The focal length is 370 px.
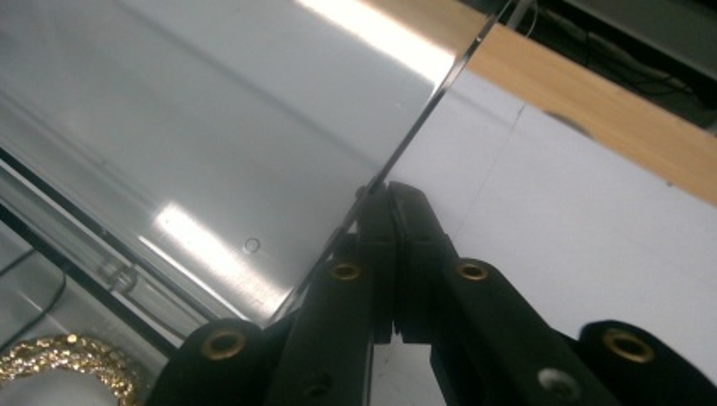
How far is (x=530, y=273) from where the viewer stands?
13.9 centimetres

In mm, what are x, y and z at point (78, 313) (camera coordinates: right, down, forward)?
(-79, 31, 103)

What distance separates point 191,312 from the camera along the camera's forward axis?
10.8 centimetres

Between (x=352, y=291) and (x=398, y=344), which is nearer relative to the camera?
(x=352, y=291)

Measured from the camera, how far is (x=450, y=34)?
9.64 inches

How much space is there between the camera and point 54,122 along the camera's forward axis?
5.33 inches

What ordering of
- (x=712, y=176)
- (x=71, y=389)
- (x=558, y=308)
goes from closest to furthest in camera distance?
1. (x=71, y=389)
2. (x=558, y=308)
3. (x=712, y=176)

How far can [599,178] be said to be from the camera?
173mm

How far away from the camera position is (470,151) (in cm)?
16.7

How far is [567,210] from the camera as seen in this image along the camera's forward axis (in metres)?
0.159

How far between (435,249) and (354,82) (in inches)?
4.76

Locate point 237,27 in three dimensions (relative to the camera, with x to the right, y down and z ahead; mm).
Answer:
(-60, -87, 182)

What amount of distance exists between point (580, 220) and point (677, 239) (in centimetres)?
4.7

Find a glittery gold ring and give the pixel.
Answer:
(63,362)

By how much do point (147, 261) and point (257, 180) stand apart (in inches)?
1.80

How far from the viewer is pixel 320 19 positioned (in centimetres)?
19.8

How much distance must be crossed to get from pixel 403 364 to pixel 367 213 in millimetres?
53

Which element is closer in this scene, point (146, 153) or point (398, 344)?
point (398, 344)
